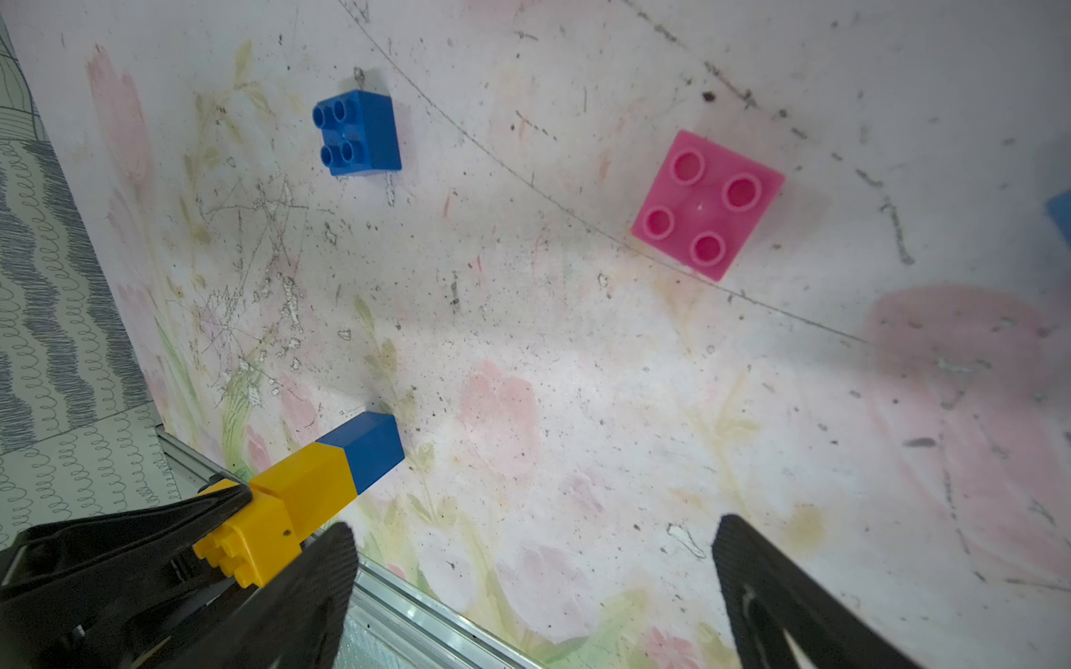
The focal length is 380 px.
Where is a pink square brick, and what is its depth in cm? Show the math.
Location: (712, 193)
Endpoints: (654, 180), (753, 230)
Span in pixels = sqrt((753 - 654)^2 + (230 - 180)^2) = 111 px
Real span: about 3.1 cm
Depth = focal length * real span / span in pixels = 380 * 3.1 / 111 = 10.6 cm
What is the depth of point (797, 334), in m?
0.125
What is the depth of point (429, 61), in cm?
16.6
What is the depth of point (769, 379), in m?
0.134
